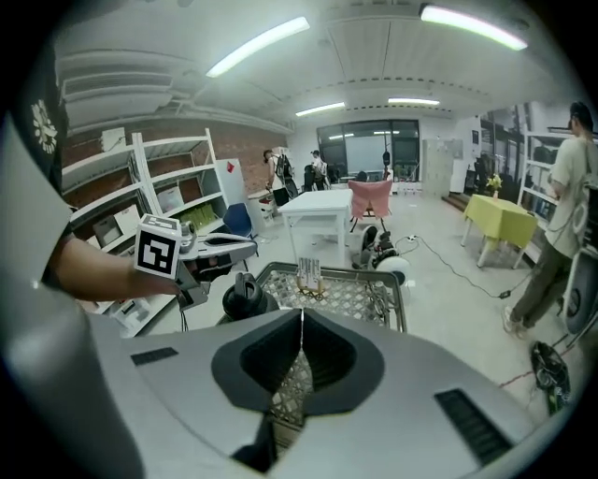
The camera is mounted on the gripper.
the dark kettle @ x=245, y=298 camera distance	0.9 ft
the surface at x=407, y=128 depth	10.1 ft
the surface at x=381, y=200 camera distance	6.0 ft
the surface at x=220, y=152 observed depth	7.8 ft
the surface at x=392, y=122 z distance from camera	10.4 ft
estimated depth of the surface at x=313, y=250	6.7 ft
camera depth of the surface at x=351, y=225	8.2 ft
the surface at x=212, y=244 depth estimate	0.8 ft
